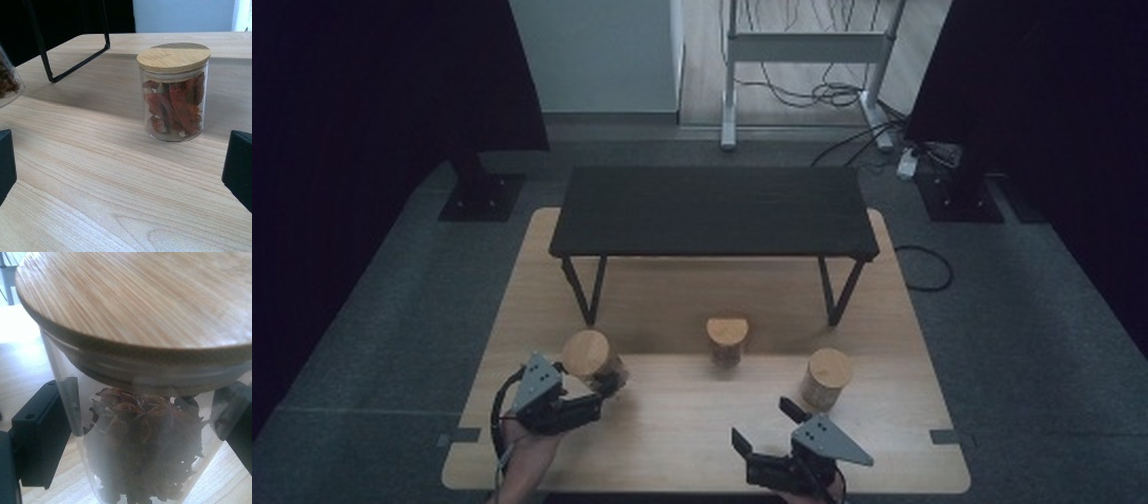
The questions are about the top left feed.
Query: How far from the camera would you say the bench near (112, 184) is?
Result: About 176 mm
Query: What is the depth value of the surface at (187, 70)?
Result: About 170 mm
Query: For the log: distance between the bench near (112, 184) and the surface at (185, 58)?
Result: About 109 mm
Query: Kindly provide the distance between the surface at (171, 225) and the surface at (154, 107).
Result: About 90 mm
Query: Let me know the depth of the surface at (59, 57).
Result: About 481 mm
